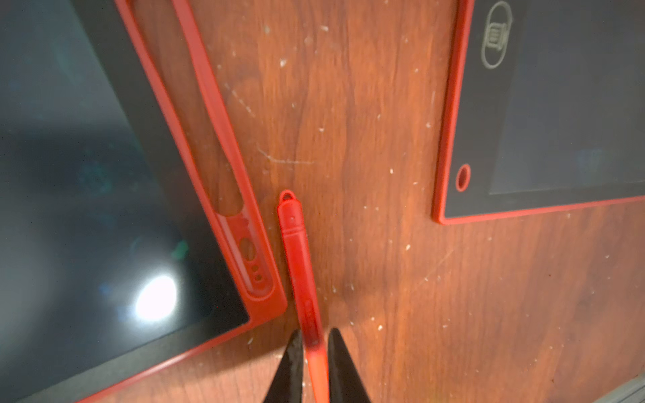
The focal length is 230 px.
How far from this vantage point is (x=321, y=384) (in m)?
0.093

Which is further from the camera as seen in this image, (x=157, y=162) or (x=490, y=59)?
(x=490, y=59)

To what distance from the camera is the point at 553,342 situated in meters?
0.169

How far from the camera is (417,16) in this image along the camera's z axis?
80 mm

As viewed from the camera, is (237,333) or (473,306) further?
(473,306)

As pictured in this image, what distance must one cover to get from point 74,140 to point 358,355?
0.133 meters

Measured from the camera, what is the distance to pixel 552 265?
144 mm

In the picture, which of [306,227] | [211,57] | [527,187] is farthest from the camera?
[527,187]

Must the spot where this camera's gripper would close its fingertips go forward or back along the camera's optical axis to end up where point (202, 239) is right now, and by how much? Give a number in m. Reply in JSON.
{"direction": "back", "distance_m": 0.019}

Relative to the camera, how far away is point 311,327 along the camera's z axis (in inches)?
3.52

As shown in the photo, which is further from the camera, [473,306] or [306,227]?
[473,306]

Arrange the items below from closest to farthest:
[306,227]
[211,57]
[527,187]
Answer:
1. [211,57]
2. [306,227]
3. [527,187]

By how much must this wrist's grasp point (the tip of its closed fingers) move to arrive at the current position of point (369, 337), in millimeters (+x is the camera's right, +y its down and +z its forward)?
(26, 10, 17)

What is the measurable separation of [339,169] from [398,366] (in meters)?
0.110

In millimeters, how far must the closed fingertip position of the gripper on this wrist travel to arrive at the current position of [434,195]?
77

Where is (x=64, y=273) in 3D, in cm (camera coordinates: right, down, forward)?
(-7.6, 1.9, 6.7)

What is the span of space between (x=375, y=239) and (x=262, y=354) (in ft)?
0.219

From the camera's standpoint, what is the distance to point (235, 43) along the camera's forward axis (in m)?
0.067

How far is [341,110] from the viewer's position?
0.081 m

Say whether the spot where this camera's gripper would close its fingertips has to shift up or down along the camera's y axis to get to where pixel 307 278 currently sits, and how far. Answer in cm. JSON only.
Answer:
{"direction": "up", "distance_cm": 2.5}

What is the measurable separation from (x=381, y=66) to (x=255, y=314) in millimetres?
99

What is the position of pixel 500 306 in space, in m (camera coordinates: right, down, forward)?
(0.112, 0.057, 0.139)

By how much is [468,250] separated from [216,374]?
0.427 feet

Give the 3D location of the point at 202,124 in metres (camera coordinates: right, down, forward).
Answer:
(-0.035, -0.024, 0.069)

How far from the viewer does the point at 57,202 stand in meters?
0.063

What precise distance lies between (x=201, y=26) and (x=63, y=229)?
2.64 inches

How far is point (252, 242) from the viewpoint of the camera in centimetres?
8.2
